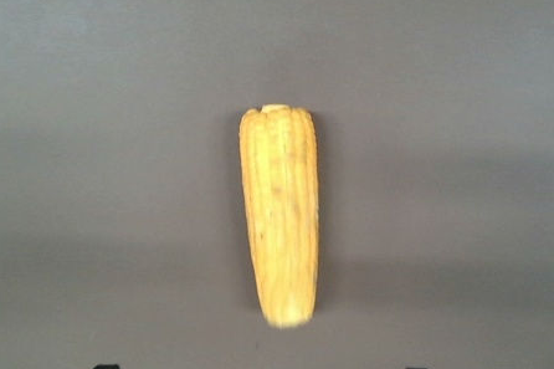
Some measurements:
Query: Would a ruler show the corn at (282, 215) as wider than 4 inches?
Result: no
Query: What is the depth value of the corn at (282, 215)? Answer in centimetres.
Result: Its depth is about 31.7 centimetres.
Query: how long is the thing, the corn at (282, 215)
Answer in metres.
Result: Probably 0.155 metres.
